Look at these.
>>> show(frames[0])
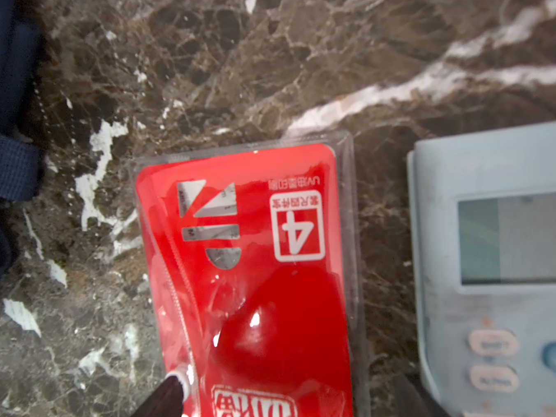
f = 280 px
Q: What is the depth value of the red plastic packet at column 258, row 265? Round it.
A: ~4 inches
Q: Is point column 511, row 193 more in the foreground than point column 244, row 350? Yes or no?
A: yes
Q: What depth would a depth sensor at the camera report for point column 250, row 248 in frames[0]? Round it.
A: ~4 inches
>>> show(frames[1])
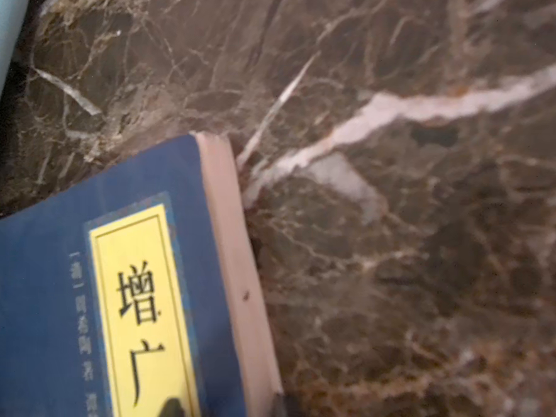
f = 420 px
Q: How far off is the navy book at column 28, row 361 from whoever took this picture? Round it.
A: ~5 inches
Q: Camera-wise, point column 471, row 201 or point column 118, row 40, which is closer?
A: point column 471, row 201
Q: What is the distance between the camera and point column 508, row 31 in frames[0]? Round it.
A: ~3 inches
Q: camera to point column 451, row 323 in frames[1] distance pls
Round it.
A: ~4 inches
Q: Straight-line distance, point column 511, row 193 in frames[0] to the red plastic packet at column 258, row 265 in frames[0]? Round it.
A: ~3 inches
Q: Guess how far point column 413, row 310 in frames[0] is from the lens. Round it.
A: ~4 inches
